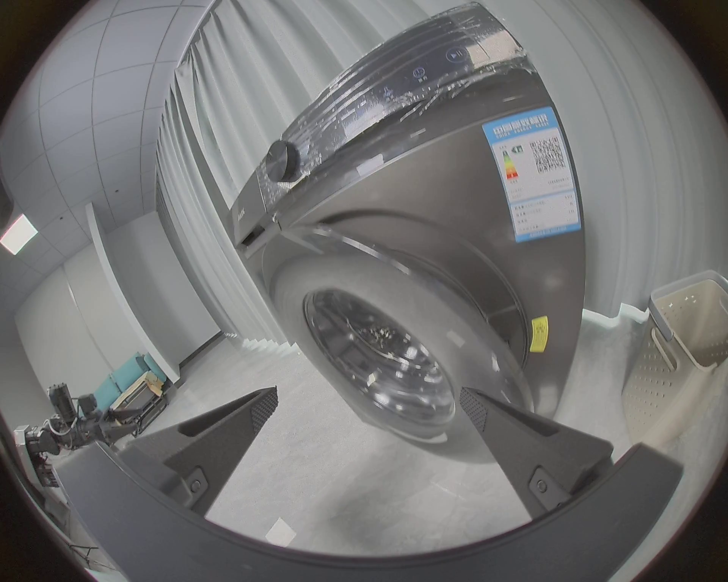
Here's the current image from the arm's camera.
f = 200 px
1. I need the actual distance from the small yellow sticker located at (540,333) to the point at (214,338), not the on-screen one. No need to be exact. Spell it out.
one hundred sixty-nine inches
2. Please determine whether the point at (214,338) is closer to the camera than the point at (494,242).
no
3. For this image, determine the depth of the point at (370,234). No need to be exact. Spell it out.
ten inches
